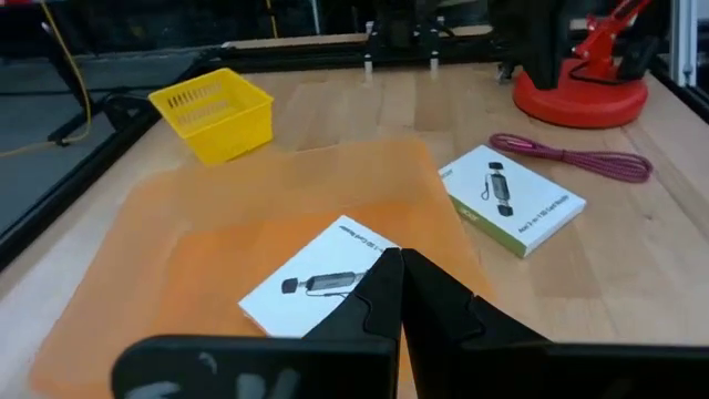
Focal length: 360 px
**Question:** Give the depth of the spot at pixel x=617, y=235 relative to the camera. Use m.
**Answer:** The depth is 0.301m.

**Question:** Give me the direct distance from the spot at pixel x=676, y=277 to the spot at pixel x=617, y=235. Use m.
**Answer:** About 0.049m.

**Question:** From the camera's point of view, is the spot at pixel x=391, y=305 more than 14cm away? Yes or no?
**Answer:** no

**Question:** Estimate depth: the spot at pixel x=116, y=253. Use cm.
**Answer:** Maybe 26.5cm.

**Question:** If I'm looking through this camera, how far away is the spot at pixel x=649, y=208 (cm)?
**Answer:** Looks like 32.0cm.

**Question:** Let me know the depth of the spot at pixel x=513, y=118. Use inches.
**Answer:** Looks like 17.8in.

